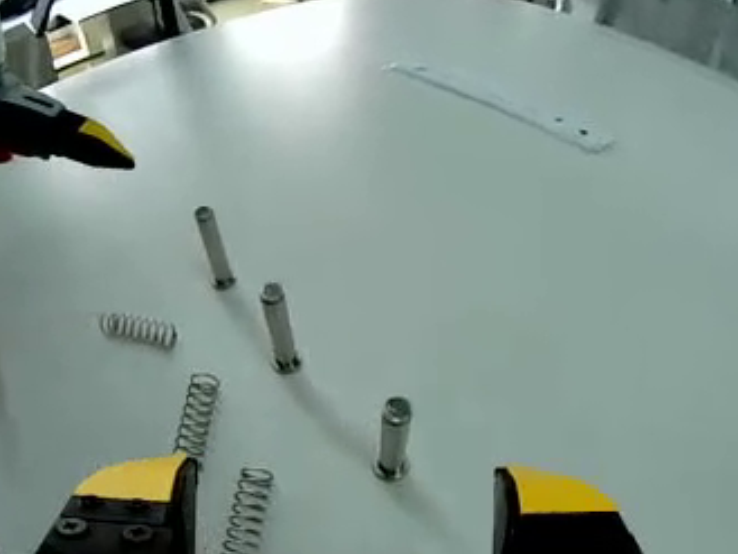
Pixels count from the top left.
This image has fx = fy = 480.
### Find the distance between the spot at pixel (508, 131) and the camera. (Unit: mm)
Roughly 456 millimetres

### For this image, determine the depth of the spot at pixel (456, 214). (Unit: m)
Roughly 0.357 metres

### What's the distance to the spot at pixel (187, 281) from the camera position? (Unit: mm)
Roughly 302 millimetres

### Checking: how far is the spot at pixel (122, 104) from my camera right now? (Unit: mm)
Roughly 525 millimetres

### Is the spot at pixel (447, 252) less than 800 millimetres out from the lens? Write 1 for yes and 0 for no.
1

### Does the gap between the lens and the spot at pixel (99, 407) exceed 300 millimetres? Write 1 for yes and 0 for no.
0

